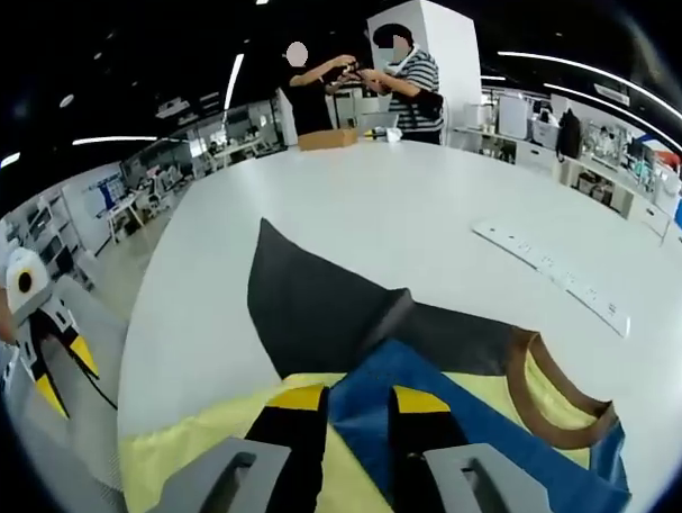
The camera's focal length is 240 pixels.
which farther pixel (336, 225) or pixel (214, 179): pixel (214, 179)
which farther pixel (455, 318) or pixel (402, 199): pixel (402, 199)
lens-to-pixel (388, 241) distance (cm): 33
